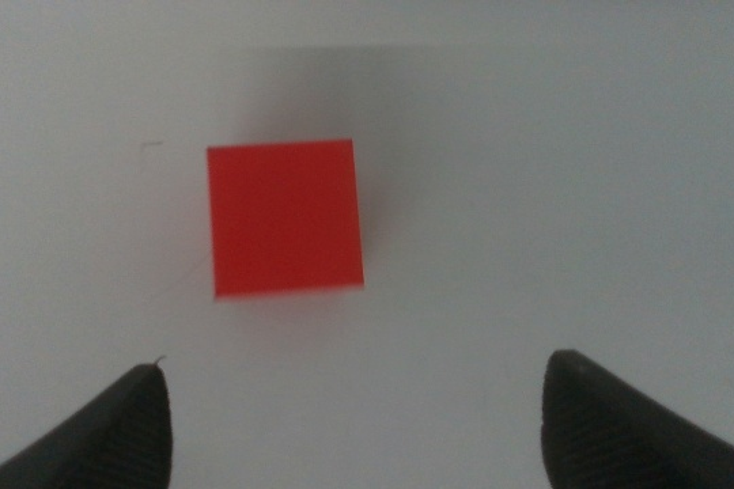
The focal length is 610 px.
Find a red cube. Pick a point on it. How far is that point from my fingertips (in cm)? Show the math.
Where the fingertips would meet: pixel (357, 404), depth ≈ 11.9 cm
Red cube: pixel (284, 198), depth ≈ 20.4 cm
Ahead = object depth − fingertip depth = 20.4 − 11.9 = 8.5 cm
Right of the fingertips ≈ -2.1 cm
Down from the fingertips ≈ -4.6 cm
Straight-line distance = √(ahead² + right² + down²) = √(8.5² + (-2.1)² + (-4.6)²) = 9.9 cm
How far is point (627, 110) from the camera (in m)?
0.285
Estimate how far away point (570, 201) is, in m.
0.278
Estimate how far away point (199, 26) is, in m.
0.264
